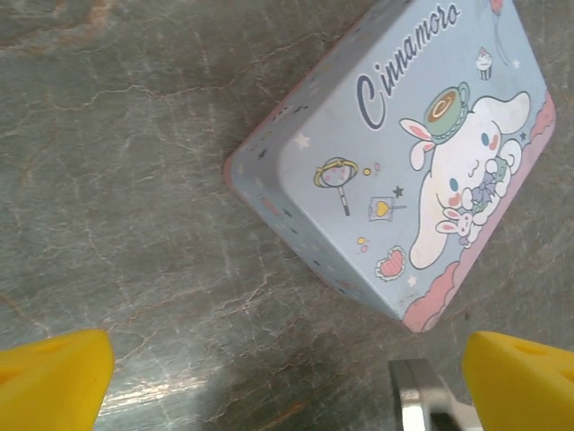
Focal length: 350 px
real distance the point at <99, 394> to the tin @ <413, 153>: 15.3 cm
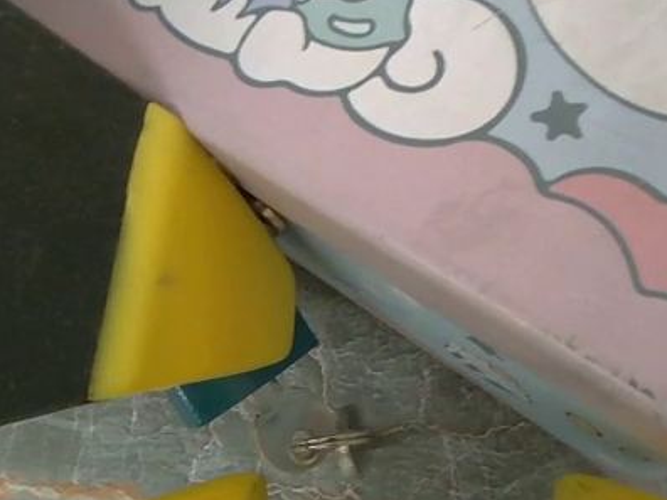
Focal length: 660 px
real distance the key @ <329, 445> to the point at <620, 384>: 10.5 cm
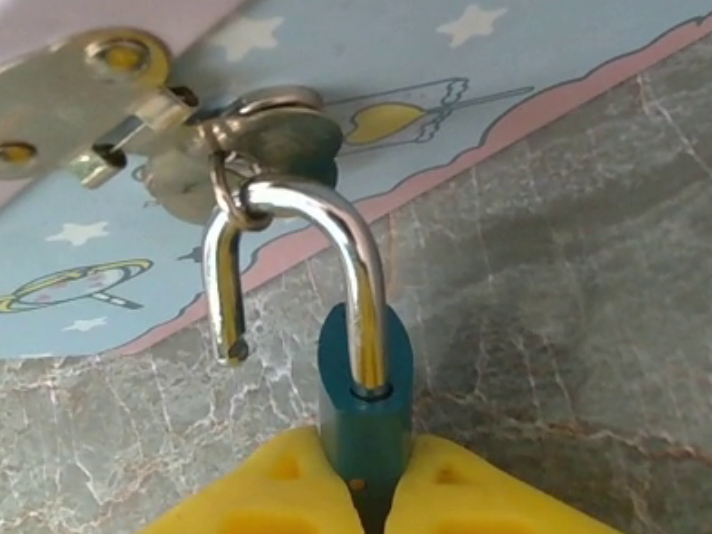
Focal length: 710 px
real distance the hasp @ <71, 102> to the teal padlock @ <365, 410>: 4.2 cm
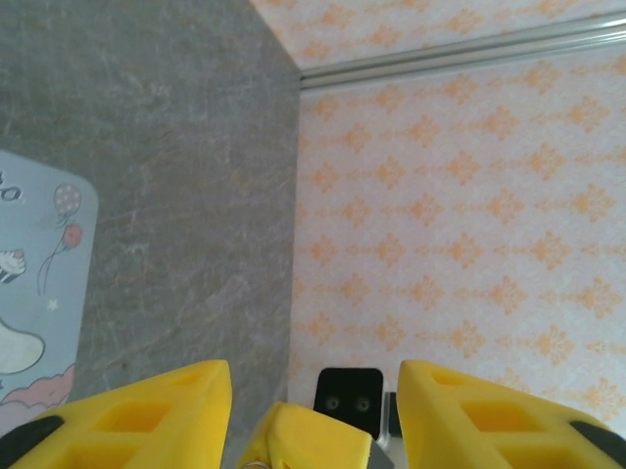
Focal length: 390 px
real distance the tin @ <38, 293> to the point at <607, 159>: 72.0 cm
